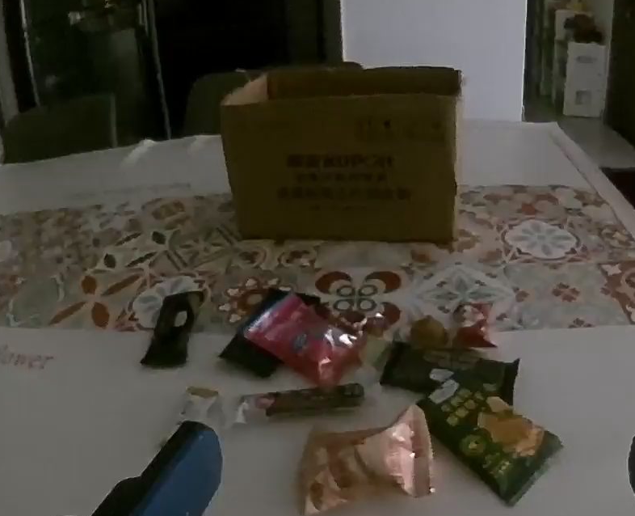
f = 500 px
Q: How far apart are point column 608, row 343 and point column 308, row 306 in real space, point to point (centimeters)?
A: My estimate is 23.5 cm.
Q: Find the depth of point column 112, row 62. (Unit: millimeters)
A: That's 1783 mm.
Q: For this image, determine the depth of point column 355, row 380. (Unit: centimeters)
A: That's 33.4 cm.
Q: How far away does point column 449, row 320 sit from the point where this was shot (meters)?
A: I'd estimate 0.383 m.
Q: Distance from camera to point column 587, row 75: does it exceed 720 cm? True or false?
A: False.
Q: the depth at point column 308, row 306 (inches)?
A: Depth: 15.0 in.
